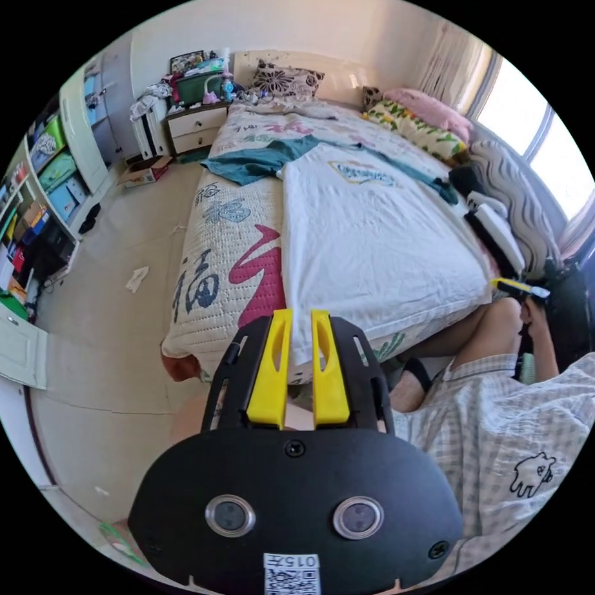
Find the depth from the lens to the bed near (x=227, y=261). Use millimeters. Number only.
244

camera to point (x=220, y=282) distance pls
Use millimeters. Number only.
229

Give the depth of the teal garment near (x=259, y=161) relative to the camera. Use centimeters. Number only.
39.4

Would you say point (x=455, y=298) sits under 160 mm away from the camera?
No.

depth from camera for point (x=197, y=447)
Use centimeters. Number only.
4.1

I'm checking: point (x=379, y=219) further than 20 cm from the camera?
Yes.

